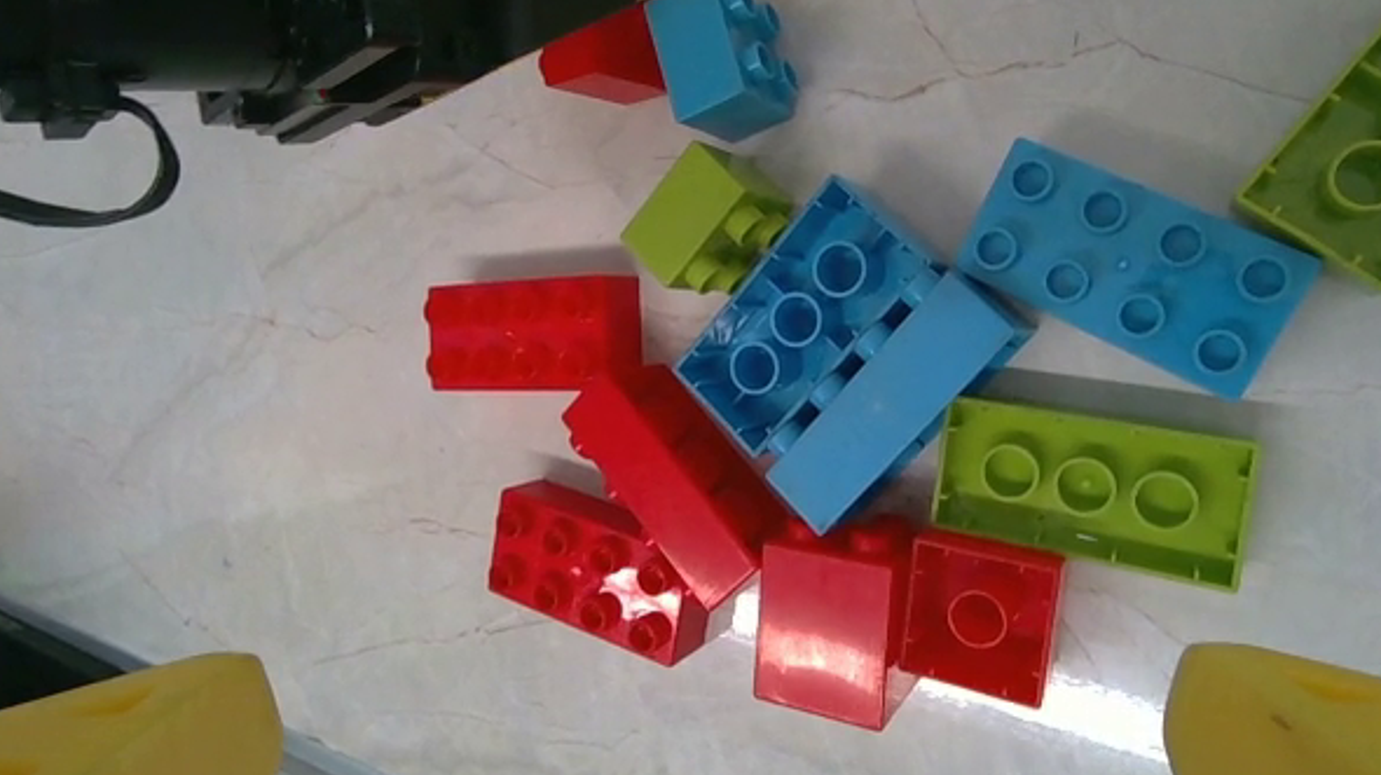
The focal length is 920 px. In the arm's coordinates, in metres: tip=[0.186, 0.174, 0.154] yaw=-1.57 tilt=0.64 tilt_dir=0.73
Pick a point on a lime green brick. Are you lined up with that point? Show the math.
Lime green brick: pixel (1117, 492)
Going straight down, the gripper lands at: (973, 502)
Offset right in the image ≈ 0.031 m
Offset up in the image ≈ 0.004 m
Image right, in the arm's axes = (cos(yaw), sin(yaw)) = (cos(-1.57), sin(-1.57)) = (0.001, -1.000)
Image up, in the arm's axes = (-sin(yaw), cos(yaw)) = (1.000, 0.001)
Move = offset right × image right + offset up × image up = 0.031 × (0.001, -1.000) + 0.004 × (1.000, 0.001) = (0.004, -0.031) m
Target = tip + move = (0.186, 0.174) + (0.004, -0.031) = (0.190, 0.143) m
Distance to move = √(0.004² + (-0.031)²) = 0.031 m
Lined up (within 0.02 m)? 0.031 ≥ 0.02, so no
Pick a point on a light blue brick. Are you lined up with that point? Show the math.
Light blue brick: pixel (883, 403)
Going straight down, the gripper lands at: (973, 502)
Offset right in the image ≈ -0.015 m
Offset up in the image ≈ 0.024 m
Image right, in the arm's axes = (cos(yaw), sin(yaw)) = (cos(-1.57), sin(-1.57)) = (0.001, -1.000)
Image up, in the arm's axes = (-sin(yaw), cos(yaw)) = (1.000, 0.001)
Move = offset right × image right + offset up × image up = -0.015 × (0.001, -1.000) + 0.024 × (1.000, 0.001) = (0.024, 0.015) m
Target = tip + move = (0.186, 0.174) + (0.024, 0.015) = (0.210, 0.189) m
Distance to move = √(0.024² + 0.015²) = 0.028 m
Lined up (within 0.02 m)? 0.028 ≥ 0.02, so no
